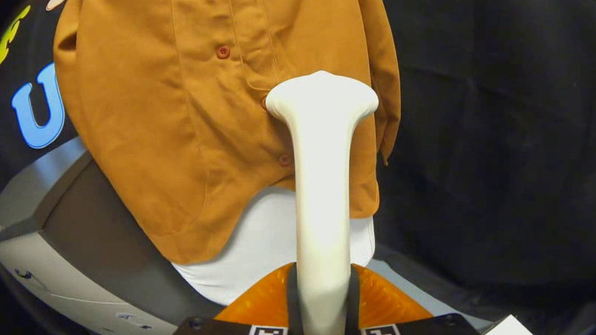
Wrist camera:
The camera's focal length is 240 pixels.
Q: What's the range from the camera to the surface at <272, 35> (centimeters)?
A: The surface at <272, 35> is at a depth of 23.9 centimeters.
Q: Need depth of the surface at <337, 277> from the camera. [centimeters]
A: The z-distance from the camera to the surface at <337, 277> is 11.0 centimeters.
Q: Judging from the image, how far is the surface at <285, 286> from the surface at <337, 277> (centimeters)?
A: As the crow flies, the surface at <285, 286> to the surface at <337, 277> is 2.7 centimeters.
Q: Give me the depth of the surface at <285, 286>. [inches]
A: Seen from the camera, the surface at <285, 286> lies at a depth of 4.3 inches.
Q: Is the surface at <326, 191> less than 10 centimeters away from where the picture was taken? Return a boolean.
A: false
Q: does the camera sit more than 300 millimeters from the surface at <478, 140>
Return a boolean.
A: true
